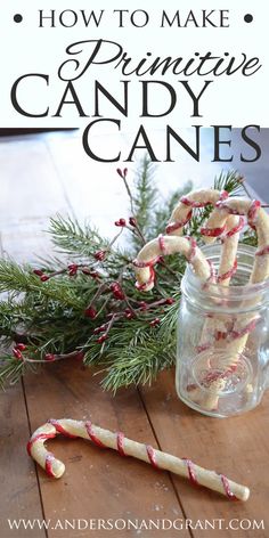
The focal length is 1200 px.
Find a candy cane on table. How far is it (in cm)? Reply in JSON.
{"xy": [125, 450], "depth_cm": 84.3}
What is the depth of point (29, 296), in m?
0.957
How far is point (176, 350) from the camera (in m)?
0.922
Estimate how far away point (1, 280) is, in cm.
94.8
